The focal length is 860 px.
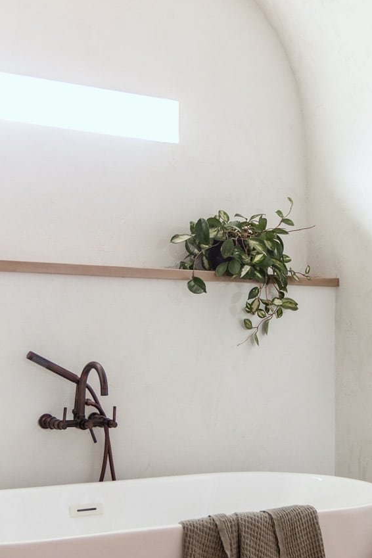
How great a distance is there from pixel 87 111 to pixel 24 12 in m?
0.43

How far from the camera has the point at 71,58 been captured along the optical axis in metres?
3.39

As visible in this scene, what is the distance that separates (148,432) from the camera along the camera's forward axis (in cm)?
319

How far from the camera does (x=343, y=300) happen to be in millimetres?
3591

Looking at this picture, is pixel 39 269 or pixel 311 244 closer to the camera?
pixel 39 269

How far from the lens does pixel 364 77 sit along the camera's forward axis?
345 centimetres

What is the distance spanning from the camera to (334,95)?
3.65 m

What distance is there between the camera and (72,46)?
3.40m

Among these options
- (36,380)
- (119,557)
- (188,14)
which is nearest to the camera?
(119,557)

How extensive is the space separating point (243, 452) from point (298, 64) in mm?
1713

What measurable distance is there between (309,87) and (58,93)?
1.14 meters

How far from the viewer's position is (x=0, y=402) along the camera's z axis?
2.90m

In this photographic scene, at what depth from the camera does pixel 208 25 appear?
3690 millimetres

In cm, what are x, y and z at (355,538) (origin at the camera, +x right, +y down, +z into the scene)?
(50, 76, 250)

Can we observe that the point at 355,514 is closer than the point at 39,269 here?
Yes

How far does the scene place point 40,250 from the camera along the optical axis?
3262mm

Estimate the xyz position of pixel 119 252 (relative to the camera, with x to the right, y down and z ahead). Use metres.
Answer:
(-0.26, -0.11, 3.42)

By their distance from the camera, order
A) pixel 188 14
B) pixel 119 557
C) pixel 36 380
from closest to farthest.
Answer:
pixel 119 557, pixel 36 380, pixel 188 14

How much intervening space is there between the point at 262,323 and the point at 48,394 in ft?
3.05

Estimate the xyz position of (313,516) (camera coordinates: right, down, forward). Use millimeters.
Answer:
(359, 670, 2401)

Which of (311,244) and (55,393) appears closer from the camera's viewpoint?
(55,393)

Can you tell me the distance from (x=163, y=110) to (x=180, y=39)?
0.31 meters

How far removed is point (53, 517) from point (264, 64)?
2.15 meters
